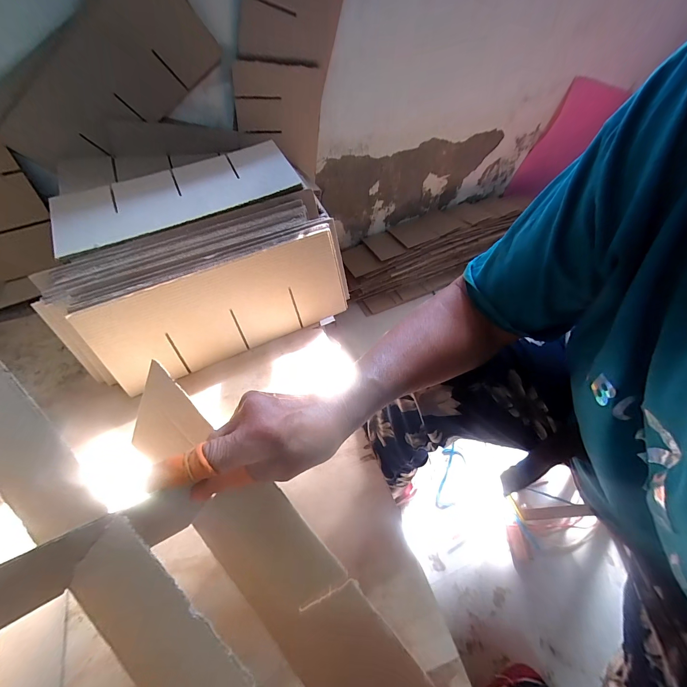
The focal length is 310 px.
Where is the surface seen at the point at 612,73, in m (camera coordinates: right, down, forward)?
(0.722, -0.723, 0.835)

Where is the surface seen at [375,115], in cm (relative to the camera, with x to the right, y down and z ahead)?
(6.8, -48.0, 65.6)

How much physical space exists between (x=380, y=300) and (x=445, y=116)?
486 mm

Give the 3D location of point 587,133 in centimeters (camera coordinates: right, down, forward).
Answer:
(82.9, -71.3, 105.9)

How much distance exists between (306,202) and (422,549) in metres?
0.702

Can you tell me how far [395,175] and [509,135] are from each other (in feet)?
1.254

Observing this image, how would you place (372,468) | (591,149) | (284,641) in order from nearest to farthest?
(591,149) → (284,641) → (372,468)

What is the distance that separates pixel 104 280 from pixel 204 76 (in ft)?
1.292

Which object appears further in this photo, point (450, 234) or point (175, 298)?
point (450, 234)

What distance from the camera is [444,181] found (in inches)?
38.26

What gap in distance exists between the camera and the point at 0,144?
0.483 m

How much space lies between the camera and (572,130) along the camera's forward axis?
3.365ft

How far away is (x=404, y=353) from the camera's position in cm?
29.1

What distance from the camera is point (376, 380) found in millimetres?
273

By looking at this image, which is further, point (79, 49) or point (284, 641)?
point (79, 49)

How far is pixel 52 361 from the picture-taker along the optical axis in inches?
18.94

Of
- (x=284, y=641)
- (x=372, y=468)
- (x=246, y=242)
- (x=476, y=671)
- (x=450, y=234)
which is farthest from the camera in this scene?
(x=450, y=234)

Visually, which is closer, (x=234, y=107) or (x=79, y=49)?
(x=79, y=49)

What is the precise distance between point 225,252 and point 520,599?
0.808m

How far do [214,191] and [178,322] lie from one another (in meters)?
0.216

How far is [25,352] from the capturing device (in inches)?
19.07

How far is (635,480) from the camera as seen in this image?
256 millimetres

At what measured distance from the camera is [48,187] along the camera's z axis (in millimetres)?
539
